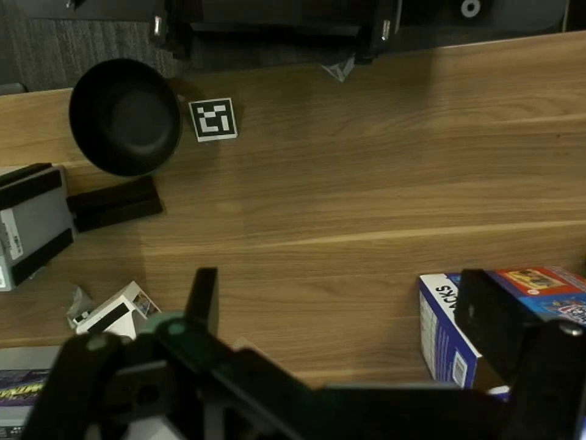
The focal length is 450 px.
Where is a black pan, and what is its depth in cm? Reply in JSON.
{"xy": [125, 116], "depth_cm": 73.8}
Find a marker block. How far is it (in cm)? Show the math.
Pixel: (213, 119)
Edges: (192, 122), (235, 116)
Size in the image = √((235 - 192)² + (122 - 116)²) = 43 px
Actual size ≈ 7.0 cm
Distance = focal length · actual size / size in the image = 450 · 7.0 / 43 = 73.3 cm
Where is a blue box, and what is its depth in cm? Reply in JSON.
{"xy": [452, 342], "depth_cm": 65.9}
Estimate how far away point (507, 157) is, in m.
0.718
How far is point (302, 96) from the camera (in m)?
0.712
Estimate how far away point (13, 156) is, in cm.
78.0
